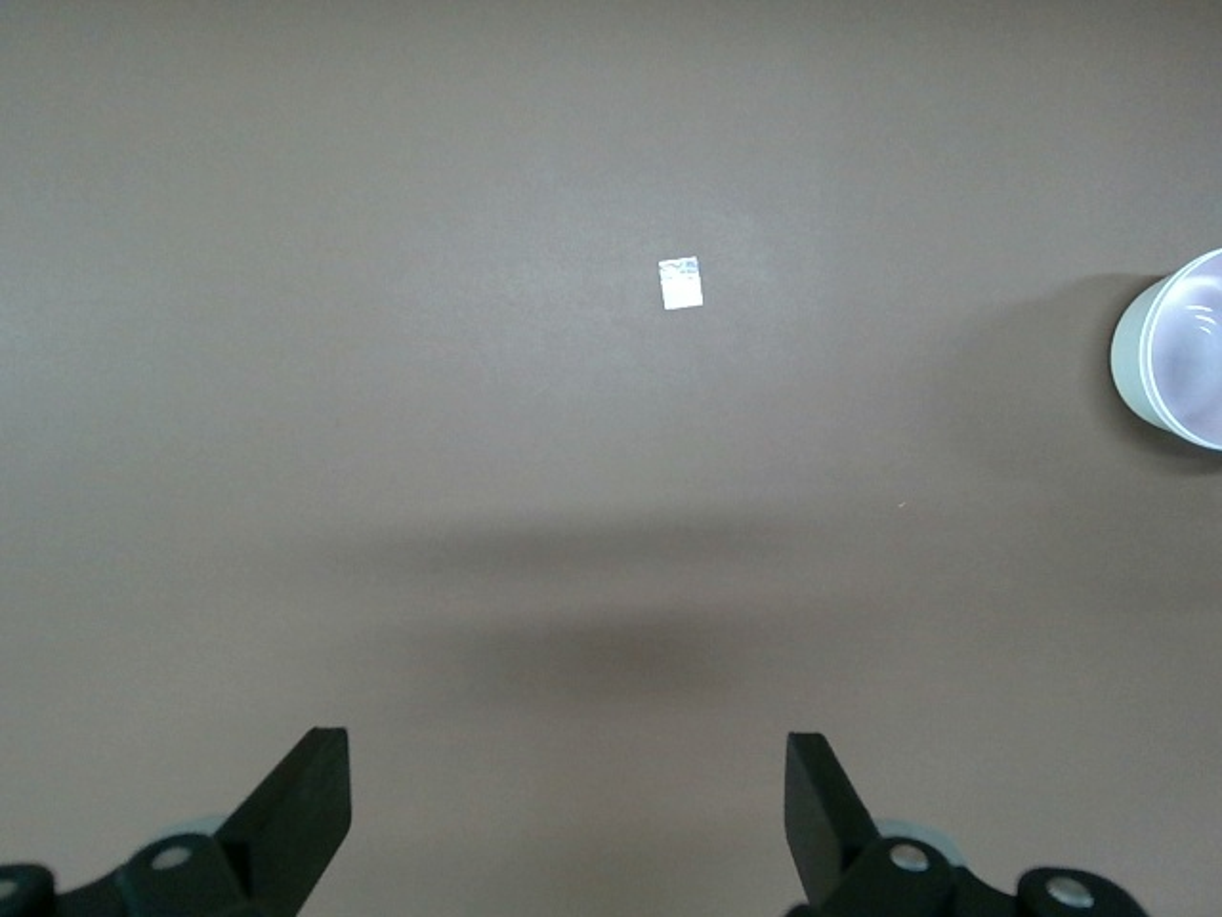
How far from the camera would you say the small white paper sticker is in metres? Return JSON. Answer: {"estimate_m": 0.465}
